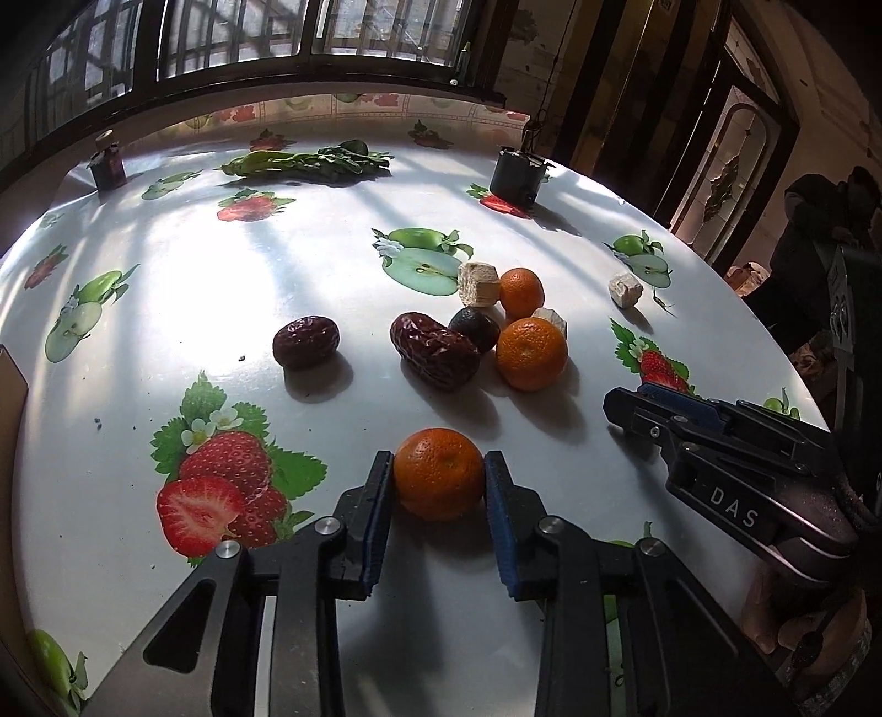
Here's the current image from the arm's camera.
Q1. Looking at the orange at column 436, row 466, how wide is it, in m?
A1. 0.029

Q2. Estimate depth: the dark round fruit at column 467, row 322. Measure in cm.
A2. 16.1

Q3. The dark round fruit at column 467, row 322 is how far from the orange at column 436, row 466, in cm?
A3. 8.0

